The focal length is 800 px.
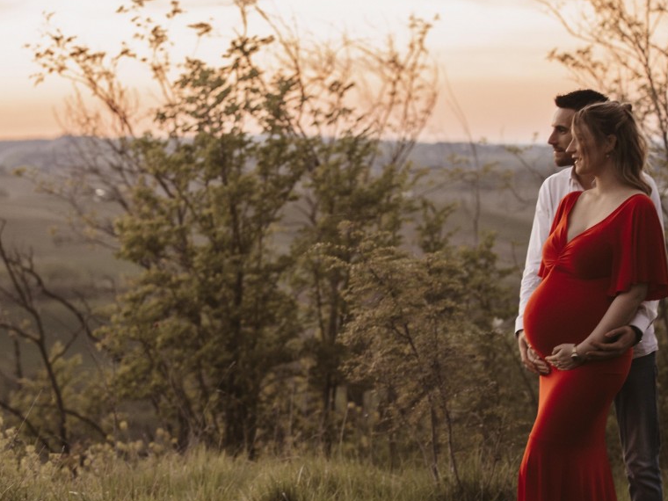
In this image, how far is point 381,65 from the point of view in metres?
13.3

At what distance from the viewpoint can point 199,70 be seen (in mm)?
10338

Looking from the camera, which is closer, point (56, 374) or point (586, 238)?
point (586, 238)

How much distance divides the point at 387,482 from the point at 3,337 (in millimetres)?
67511

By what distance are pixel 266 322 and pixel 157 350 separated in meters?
1.45

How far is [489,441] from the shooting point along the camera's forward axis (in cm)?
578

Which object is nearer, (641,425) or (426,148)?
(641,425)

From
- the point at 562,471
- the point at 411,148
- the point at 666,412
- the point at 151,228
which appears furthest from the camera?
the point at 411,148

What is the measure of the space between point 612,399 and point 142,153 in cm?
834

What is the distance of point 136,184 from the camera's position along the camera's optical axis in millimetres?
11113

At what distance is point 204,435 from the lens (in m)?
9.53

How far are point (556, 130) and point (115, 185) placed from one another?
35.8 ft

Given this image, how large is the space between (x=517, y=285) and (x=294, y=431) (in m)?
3.57

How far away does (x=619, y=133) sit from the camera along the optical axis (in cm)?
381

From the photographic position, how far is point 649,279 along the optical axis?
3.67 m

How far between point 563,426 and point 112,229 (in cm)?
1059

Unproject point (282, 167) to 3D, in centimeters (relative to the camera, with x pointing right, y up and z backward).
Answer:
(-70, 112, -1077)

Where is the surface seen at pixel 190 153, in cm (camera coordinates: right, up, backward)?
(-189, 127, -1041)

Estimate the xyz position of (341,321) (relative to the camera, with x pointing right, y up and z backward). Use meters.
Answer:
(0.09, -0.94, -10.68)

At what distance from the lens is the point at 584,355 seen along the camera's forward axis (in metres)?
3.65

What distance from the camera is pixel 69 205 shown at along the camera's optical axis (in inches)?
591

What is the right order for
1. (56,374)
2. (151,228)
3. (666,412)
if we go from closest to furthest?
(666,412) < (151,228) < (56,374)

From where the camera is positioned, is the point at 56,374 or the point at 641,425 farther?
the point at 56,374
